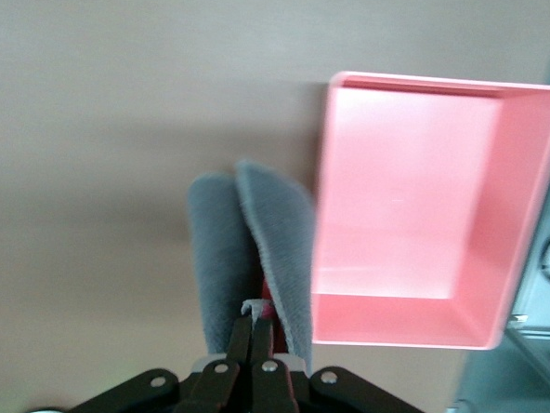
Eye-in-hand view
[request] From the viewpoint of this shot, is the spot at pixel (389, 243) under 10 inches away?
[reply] No
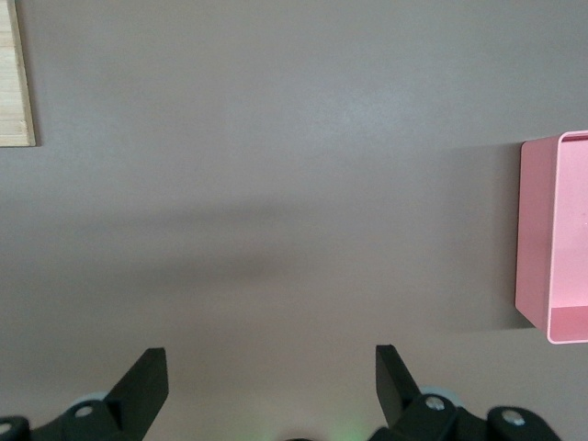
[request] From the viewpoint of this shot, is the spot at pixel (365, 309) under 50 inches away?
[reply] Yes
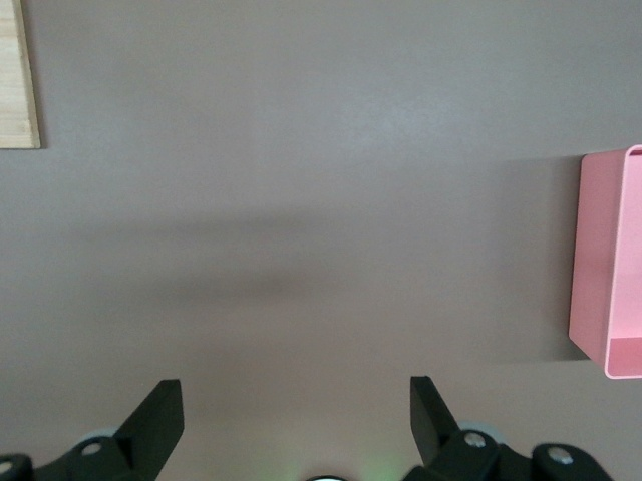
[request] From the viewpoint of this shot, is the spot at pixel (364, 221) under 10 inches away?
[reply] No
